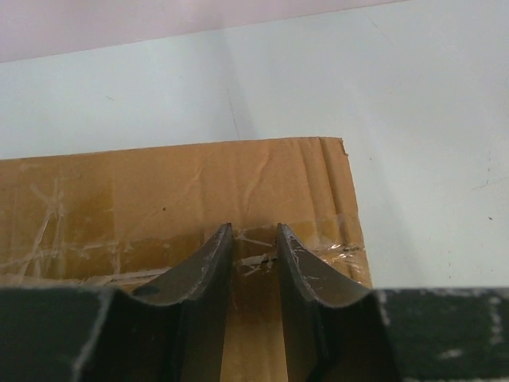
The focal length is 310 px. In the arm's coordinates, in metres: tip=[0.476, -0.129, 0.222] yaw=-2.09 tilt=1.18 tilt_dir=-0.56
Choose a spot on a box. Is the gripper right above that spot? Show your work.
Box: pixel (159, 183)
Where the gripper would land: (252, 233)
Offset right in the picture ≈ -0.048 m
Offset up in the picture ≈ 0.026 m
Picture right, in the arm's axes = (cos(yaw), sin(yaw)) = (cos(-2.09), sin(-2.09)) = (-0.496, -0.868)
Picture up, in the arm's axes = (-sin(yaw), cos(yaw)) = (0.868, -0.496)
Move = offset right * picture right + offset up * picture up = -0.048 * (-0.496, -0.868) + 0.026 * (0.868, -0.496) = (0.046, 0.029) m
Target = tip + move = (0.476, -0.129) + (0.046, 0.029) = (0.522, -0.100) m
Length of the move = sqrt(0.046^2 + 0.029^2) = 0.054 m
Lined up (within 0.02 m)? 0.054 >= 0.02, so no
